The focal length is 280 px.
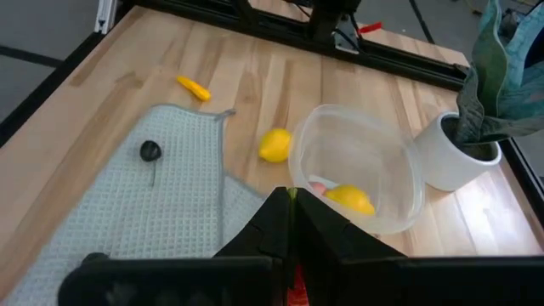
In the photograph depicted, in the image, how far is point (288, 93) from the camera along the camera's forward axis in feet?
1.516

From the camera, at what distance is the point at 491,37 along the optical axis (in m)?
0.282

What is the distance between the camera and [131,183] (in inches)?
11.91

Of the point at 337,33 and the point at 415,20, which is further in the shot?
the point at 415,20

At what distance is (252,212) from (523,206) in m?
0.430

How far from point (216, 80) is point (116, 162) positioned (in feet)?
0.660

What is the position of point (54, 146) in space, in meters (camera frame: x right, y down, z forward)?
(-0.248, -0.006, 0.314)

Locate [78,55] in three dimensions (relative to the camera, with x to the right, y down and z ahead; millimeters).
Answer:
(-286, -144, 408)

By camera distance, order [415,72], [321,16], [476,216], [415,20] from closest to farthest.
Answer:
[476,216] → [321,16] → [415,72] → [415,20]

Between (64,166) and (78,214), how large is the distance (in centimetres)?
7.3

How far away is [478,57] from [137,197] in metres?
0.405

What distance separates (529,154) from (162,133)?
604 millimetres

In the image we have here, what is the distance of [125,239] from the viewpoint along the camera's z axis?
267mm

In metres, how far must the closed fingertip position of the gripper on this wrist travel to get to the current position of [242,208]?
0.218

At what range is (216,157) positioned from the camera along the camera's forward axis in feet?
1.148

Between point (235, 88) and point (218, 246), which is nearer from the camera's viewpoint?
point (218, 246)

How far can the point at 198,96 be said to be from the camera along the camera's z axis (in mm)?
405

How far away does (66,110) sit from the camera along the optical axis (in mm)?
347

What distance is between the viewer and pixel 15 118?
0.325m

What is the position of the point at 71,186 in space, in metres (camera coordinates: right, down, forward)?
(-0.212, 0.037, 0.291)

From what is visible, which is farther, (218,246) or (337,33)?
(337,33)

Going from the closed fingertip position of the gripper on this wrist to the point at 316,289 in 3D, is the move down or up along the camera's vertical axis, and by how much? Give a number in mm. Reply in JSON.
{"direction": "down", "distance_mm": 20}

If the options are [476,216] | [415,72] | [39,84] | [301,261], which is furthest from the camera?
[415,72]

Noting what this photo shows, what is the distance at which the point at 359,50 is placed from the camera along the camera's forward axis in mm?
552

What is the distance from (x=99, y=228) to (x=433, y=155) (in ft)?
1.375

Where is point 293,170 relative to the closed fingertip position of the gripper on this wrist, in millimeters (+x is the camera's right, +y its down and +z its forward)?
(16, 2, 210)

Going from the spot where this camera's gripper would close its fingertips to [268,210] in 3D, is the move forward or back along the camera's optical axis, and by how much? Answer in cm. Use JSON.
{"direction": "back", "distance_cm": 2.6}
